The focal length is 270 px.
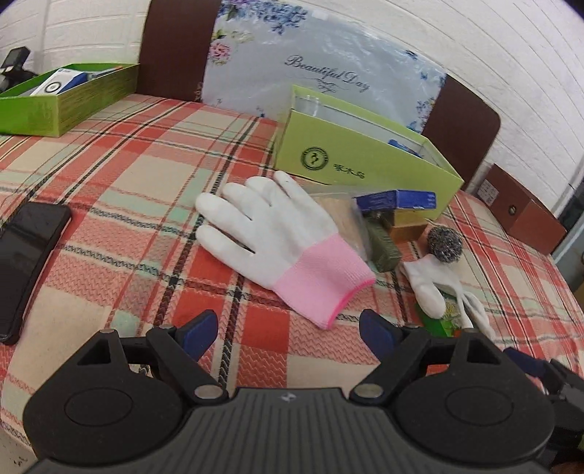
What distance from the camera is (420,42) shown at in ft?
1.300

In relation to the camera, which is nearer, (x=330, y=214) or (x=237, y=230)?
(x=237, y=230)

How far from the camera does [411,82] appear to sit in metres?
0.445

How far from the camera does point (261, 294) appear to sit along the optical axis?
20.7 cm

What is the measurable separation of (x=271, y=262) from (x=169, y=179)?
0.157 meters

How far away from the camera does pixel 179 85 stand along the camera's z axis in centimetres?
46.6

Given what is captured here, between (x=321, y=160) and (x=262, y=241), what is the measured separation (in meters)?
0.163

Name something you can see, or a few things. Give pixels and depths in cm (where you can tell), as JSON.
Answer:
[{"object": "pink cuff", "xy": [325, 279], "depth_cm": 21.5}, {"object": "open lime-green box", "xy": [361, 160], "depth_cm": 33.1}, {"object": "dark green pack", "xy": [381, 244], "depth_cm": 26.5}, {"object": "steel scourer", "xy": [445, 240], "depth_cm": 29.4}, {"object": "black phone", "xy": [26, 255]}, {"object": "plain white glove", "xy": [434, 284], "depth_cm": 23.7}]

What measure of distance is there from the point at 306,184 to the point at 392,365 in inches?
11.84

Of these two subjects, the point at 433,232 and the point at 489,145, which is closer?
the point at 433,232

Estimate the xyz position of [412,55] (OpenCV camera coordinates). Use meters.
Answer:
(0.254, -0.388, 0.407)

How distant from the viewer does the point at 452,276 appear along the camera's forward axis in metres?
0.279

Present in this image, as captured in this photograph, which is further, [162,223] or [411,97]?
[411,97]

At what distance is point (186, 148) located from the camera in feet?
1.095

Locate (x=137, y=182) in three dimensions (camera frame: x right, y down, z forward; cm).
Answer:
(-16.4, -7.0, 25.7)

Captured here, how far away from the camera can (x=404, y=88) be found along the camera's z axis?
45.6 cm

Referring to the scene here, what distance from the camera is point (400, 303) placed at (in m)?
0.244

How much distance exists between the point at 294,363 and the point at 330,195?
17.6 cm
